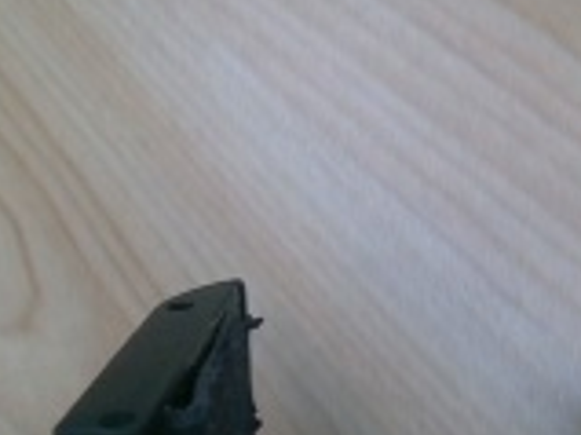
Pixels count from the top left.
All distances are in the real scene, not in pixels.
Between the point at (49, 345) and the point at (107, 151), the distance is 0.034m.
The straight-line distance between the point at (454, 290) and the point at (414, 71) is 0.043m.
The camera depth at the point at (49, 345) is 0.122m.
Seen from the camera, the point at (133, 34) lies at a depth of 0.150m.
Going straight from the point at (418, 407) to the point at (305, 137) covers 0.050m.
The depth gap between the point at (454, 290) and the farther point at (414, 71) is 0.021m.
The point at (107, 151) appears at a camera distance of 0.138m.
